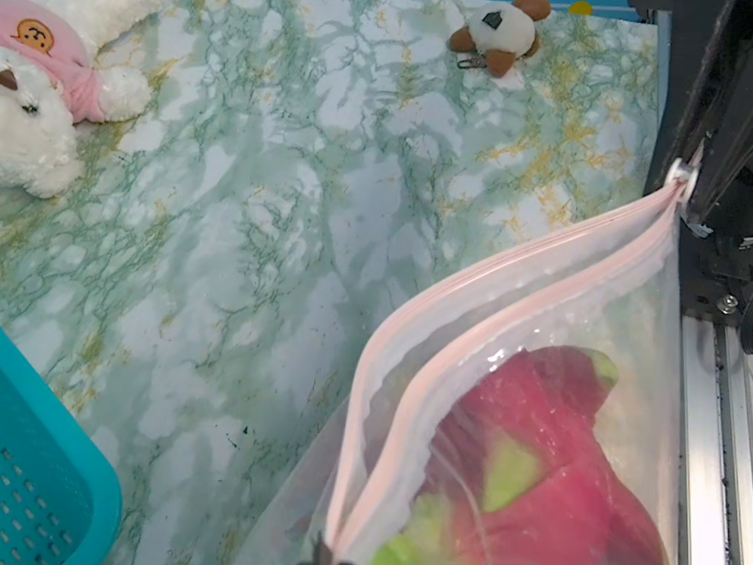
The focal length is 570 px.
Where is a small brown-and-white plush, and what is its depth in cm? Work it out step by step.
Location: (501, 33)
Edge pixels: (476, 52), (549, 1)
Span in pixels = sqrt((549 - 476)**2 + (52 - 1)**2) = 89 px
Physical span ~ 9.7 cm
Depth = focal length * physical span / span in pixels = 570 * 9.7 / 89 = 62.1 cm
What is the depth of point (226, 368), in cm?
43.7
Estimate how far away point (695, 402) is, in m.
0.408
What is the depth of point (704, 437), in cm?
39.5
